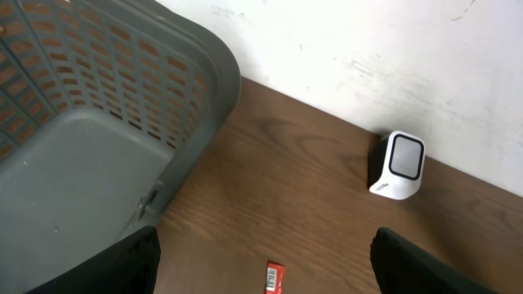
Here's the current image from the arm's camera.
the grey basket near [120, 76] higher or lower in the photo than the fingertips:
higher
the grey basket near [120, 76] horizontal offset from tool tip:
left: 0.202 metres
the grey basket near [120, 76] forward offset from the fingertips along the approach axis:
0.306 metres
